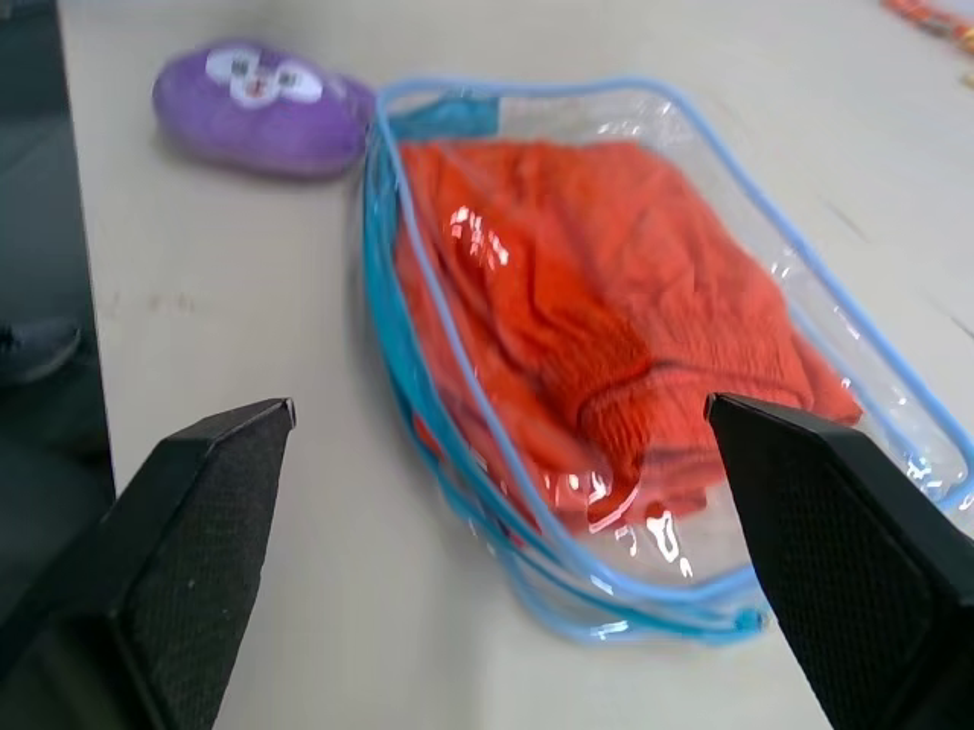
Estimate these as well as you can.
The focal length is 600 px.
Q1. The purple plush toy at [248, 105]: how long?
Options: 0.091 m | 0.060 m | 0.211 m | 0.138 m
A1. 0.091 m

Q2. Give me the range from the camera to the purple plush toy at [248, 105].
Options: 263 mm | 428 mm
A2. 263 mm

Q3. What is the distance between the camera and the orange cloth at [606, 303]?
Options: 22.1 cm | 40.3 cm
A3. 22.1 cm

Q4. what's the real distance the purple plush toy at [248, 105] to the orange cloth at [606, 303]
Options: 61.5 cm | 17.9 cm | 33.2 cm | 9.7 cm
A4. 17.9 cm

